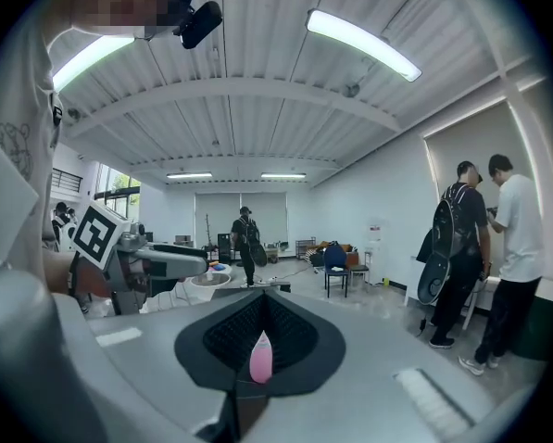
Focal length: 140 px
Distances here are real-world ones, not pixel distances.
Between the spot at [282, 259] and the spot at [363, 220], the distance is 292 centimetres.
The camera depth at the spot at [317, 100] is 133 centimetres.
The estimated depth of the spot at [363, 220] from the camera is 295 centimetres.
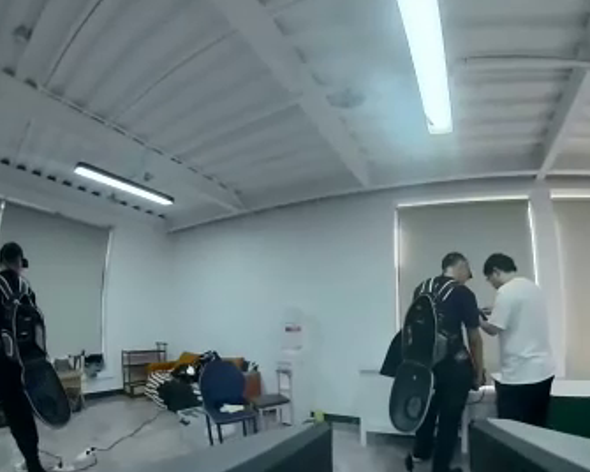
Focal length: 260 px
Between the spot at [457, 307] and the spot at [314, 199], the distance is 249 centimetres.
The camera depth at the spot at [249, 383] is 313 centimetres.
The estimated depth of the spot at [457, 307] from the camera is 129 centimetres.
